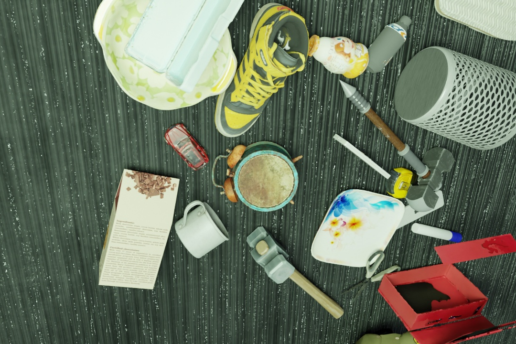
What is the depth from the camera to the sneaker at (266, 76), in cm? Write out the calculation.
Edges: (289, 7), (229, 137)
Physical span parallel to the image plane ≈ 23.1 cm
Span in pixels = √((289 - 229)² + (137 - 7)²) = 143 px
Focal length ≈ 440 px
Depth = focal length × physical span / span in pixels = 440 × 23.1 / 143 = 71.1 cm
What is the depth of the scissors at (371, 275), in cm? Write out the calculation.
Edges: (351, 298), (400, 266)
Physical span parallel to the image plane ≈ 13.7 cm
Span in pixels = √((400 - 351)² + (298 - 266)²) = 59 px
Depth = focal length × physical span / span in pixels = 440 × 13.7 / 59 = 102.2 cm
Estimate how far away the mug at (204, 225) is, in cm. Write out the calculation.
Edges: (187, 205), (215, 248)
Physical span parallel to the image plane ≈ 9.3 cm
Span in pixels = √((215 - 187)² + (248 - 205)²) = 51 px
Depth = focal length × physical span / span in pixels = 440 × 9.3 / 51 = 80.2 cm
